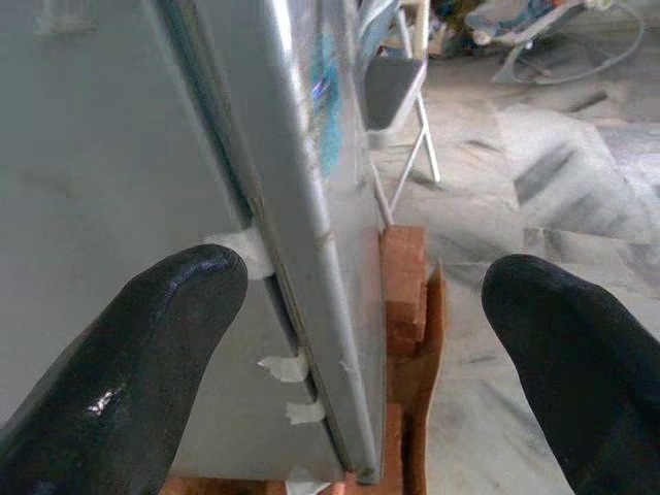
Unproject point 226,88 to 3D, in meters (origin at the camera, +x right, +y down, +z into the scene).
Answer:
(-0.042, -0.063, 0.166)

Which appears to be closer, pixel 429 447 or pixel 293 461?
pixel 293 461

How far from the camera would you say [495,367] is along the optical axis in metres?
0.866

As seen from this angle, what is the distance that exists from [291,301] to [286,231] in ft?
0.207

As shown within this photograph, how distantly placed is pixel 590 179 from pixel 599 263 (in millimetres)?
346

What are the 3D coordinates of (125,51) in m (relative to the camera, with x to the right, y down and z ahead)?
(-0.077, -0.073, 0.156)

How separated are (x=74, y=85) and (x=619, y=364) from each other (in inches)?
7.64

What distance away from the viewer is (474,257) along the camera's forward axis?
107.0cm

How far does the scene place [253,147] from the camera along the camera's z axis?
18.5cm

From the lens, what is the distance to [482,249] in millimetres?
1088

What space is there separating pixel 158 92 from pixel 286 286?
131 mm

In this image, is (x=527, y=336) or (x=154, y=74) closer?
(x=527, y=336)

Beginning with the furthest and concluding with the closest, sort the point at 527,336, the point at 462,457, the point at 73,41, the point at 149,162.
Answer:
the point at 462,457
the point at 149,162
the point at 73,41
the point at 527,336

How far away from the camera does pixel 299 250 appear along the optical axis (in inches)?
9.17

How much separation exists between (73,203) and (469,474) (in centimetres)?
76.6

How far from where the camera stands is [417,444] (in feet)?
2.360

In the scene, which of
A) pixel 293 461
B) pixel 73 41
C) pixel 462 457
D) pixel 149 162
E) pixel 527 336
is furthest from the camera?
pixel 462 457

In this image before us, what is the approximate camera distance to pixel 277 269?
24.6 centimetres

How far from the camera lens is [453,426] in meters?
0.794

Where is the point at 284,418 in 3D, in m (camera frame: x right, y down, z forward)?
(-0.046, 0.162, 0.396)

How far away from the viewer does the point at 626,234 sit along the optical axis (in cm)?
107.3

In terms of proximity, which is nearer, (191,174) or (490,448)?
(191,174)

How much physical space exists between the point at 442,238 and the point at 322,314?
90.9 centimetres
